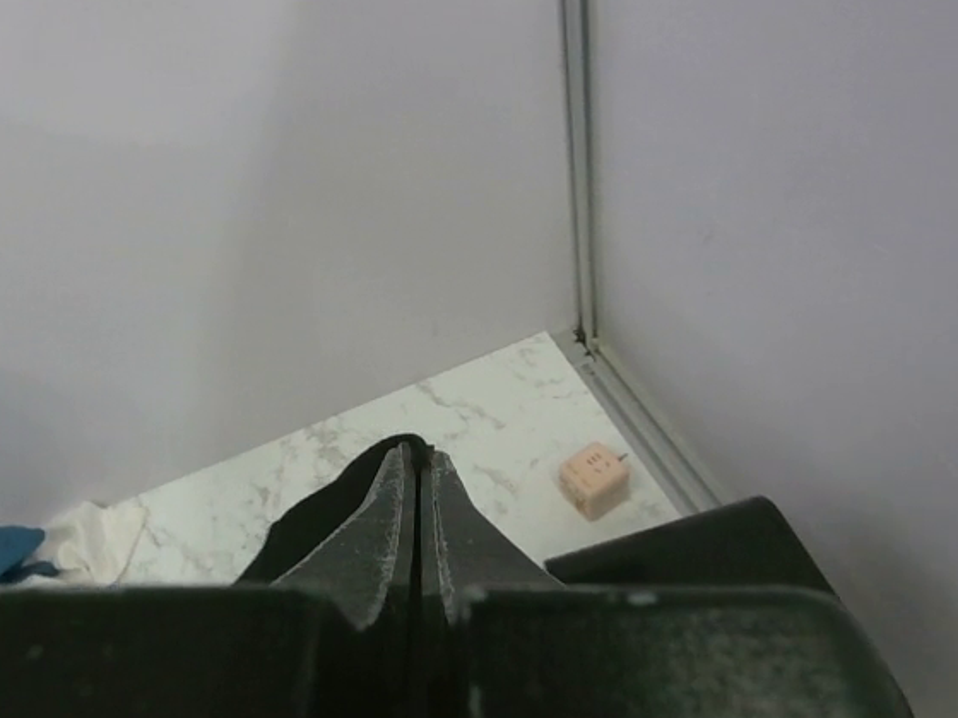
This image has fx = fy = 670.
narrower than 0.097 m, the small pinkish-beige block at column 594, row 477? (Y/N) Y
